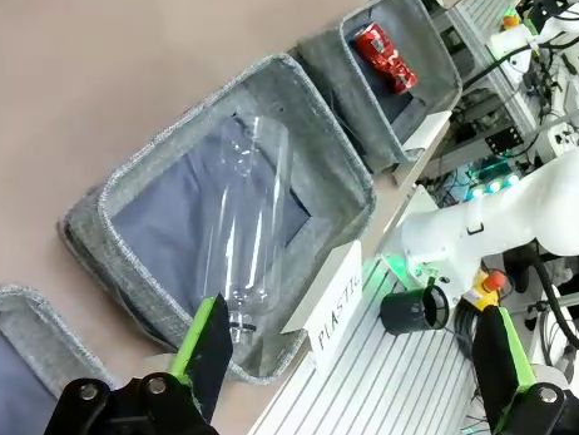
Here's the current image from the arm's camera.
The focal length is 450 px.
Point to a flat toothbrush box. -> not in the image
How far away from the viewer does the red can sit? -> 71 centimetres
